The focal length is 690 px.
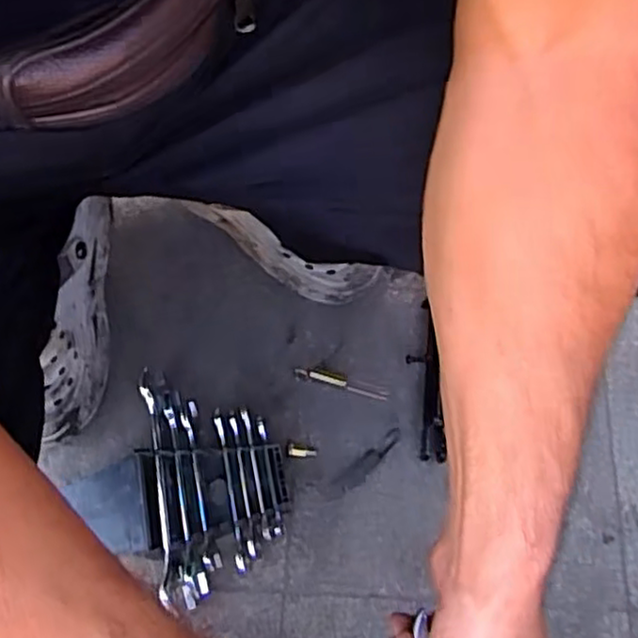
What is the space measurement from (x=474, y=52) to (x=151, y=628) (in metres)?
0.273

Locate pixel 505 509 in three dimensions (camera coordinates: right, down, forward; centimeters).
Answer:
(8.6, 8.8, 32.0)

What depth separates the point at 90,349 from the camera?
0.656m

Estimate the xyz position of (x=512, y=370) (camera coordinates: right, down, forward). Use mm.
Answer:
(85, 23, 305)

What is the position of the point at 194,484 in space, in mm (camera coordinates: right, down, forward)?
(-112, 148, 618)

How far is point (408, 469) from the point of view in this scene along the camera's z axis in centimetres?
65.2

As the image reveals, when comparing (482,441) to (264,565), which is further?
(264,565)

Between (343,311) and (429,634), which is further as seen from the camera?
(343,311)

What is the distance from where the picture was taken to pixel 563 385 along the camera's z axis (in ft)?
0.990

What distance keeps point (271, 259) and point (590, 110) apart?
454mm

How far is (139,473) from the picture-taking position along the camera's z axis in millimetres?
617

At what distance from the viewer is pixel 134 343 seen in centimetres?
69.4

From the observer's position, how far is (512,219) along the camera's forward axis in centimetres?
28.9

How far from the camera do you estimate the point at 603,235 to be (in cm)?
27.7

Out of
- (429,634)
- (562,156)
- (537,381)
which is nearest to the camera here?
(562,156)

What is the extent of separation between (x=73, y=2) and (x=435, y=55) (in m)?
0.190

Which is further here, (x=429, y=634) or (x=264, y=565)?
(x=264, y=565)

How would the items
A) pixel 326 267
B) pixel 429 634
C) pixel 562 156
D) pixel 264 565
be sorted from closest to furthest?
pixel 562 156 → pixel 429 634 → pixel 264 565 → pixel 326 267

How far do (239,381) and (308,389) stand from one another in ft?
0.224

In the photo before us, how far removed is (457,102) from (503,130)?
0.090ft

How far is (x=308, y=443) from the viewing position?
0.660 m

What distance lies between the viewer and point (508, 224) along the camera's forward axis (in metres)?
0.290

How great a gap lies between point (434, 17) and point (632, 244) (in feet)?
0.586
